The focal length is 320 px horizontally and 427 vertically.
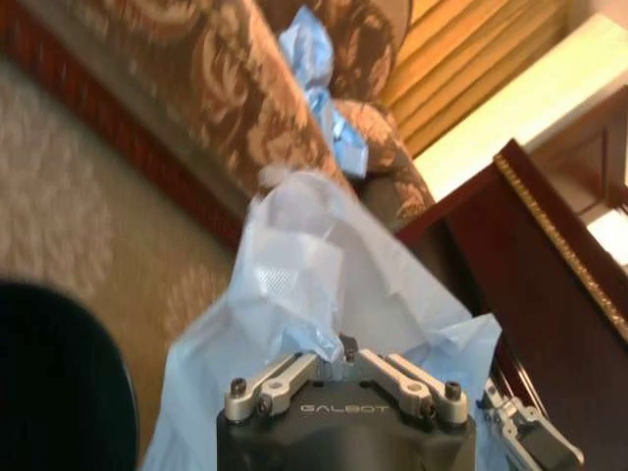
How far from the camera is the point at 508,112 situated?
2.75 metres

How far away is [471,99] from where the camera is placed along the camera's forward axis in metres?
3.06

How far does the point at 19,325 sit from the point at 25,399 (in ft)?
0.28

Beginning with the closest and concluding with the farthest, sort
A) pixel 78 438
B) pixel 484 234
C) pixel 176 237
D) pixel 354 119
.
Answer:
pixel 78 438, pixel 484 234, pixel 176 237, pixel 354 119

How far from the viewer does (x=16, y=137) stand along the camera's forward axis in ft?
2.05

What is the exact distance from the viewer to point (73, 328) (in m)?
0.37

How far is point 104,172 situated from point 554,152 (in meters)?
3.05

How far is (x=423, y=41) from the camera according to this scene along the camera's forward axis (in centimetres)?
267.2

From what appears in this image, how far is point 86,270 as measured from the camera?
2.149 ft

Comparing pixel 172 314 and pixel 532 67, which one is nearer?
pixel 172 314

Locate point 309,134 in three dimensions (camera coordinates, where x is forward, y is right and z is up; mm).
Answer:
(859, -25, 209)

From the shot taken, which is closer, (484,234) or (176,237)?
(484,234)

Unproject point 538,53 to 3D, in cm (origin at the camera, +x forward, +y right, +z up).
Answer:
(294.8, 203.3, 128.6)

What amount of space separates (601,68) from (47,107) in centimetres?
336.6

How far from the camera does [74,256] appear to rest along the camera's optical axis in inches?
25.20

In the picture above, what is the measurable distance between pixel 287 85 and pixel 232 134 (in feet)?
0.58

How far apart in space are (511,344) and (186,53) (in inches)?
27.12

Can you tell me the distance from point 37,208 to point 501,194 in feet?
2.90

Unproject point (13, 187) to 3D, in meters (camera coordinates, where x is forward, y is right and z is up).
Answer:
(0.588, -0.566, 0.070)

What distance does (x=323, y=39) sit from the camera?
119.8 cm

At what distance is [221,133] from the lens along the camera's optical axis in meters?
0.71

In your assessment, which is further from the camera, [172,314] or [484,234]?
[172,314]

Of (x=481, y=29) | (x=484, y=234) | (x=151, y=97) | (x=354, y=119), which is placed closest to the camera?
(x=484, y=234)
